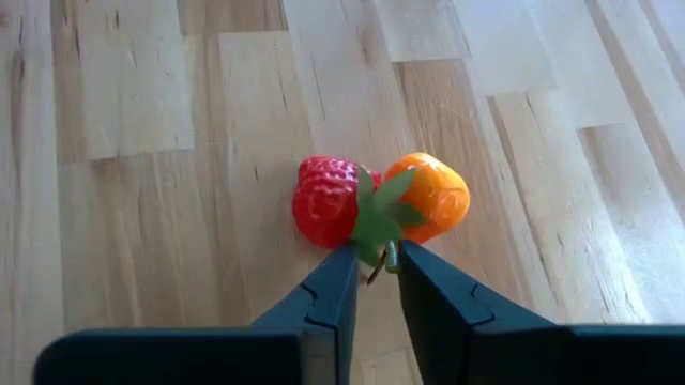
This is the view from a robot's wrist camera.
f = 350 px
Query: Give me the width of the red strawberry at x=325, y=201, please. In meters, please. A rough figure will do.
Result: Close to 0.02 meters.
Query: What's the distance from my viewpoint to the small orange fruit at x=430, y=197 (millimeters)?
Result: 113 millimeters from the camera.
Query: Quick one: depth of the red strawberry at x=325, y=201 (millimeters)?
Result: Close to 114 millimeters.
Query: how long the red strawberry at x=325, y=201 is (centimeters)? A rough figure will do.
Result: It comes to about 3 centimeters.
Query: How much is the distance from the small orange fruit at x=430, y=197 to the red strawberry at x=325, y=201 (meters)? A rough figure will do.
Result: About 0.03 meters.
